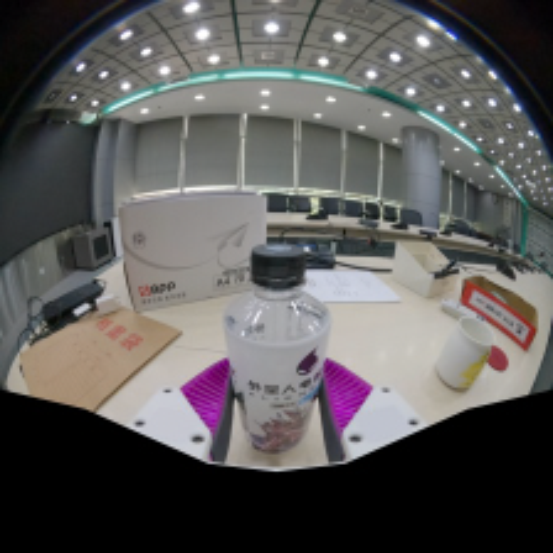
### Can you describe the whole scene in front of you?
A bottle with a black cap and a printed label is between your gripper's fingers, over a light-coloured table. Around it are a brown paper envelope, a white box with a paper-plane drawing, some white papers, a mug and a red-and-white box. Behind them is a large room with rows of dark chairs, window blinds, a round column and many ceiling lights.

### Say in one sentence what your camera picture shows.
A black-capped bottle stands between the purple-padded fingers of a gripper, above a pale table holding boxes, papers and a mug in a large meeting room.

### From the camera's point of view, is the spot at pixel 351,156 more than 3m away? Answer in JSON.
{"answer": true}

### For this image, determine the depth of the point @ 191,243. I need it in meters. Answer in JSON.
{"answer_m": 0.39}

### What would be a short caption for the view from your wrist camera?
Gripper around a bottle in a meeting room

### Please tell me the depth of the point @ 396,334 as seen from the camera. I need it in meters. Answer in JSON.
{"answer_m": 0.35}

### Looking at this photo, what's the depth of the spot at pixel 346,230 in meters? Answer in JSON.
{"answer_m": 1.81}

